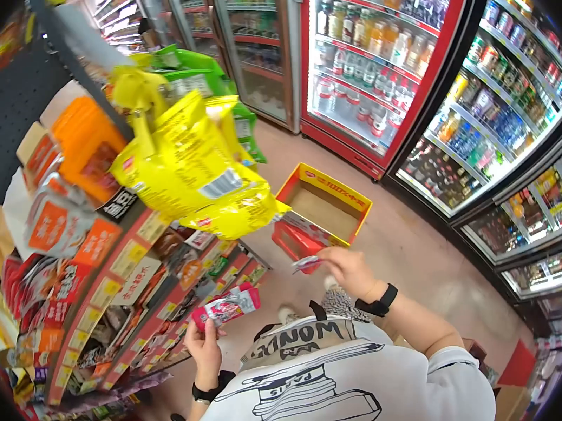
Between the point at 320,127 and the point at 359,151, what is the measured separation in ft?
1.078

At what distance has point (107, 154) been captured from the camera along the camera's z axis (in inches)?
6.20

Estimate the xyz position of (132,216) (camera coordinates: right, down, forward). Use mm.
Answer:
(-185, 7, 223)

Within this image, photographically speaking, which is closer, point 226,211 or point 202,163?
point 202,163

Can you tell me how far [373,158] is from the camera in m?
1.282

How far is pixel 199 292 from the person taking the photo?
594 mm

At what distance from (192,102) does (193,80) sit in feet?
0.170

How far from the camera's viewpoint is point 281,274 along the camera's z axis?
129.6 centimetres

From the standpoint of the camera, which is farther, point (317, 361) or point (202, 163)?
point (317, 361)

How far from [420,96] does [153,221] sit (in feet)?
3.443

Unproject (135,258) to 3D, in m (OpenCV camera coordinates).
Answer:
(-0.197, 0.065, 0.239)

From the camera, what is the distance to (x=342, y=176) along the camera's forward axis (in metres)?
1.591

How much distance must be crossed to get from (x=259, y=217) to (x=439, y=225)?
1516 millimetres

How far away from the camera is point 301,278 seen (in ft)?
4.378

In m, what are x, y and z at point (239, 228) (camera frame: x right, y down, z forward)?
(-0.054, 0.023, 0.277)

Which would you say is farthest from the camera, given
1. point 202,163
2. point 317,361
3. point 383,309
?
point 383,309

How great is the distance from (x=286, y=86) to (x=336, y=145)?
53.4 centimetres

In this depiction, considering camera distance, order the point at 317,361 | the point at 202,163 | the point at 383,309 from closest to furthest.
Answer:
the point at 202,163 → the point at 317,361 → the point at 383,309

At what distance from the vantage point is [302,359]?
23.7cm

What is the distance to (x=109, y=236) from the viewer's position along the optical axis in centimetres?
20.1

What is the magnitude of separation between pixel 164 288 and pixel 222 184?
0.380 m

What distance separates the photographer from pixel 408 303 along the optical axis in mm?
310
